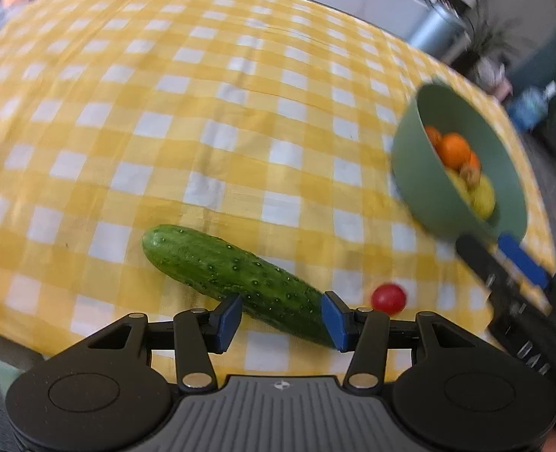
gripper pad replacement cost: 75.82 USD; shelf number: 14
**Question:** Estimate the camera's range to the checked tablecloth at column 204, row 110.
**Answer:** 241 millimetres.

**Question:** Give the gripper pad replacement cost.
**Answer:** 75.82 USD

**Question:** What's the depth of the spot at pixel column 84, row 325 in this frame?
**Answer:** 152 millimetres.

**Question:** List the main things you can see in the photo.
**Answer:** A cucumber, a small red round item, a green bowl holding orange and yellow-green items, a yellow and white checked cloth, and a black gripper.

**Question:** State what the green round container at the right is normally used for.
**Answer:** It's a bowl, normally used for holding or serving food.

**Question:** depth of the spot at pixel column 146, row 27 relative to the spot at pixel column 75, row 73, how much more
**Answer:** 51 millimetres.

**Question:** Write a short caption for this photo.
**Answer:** Cucumber on a yellow checked tablecloth

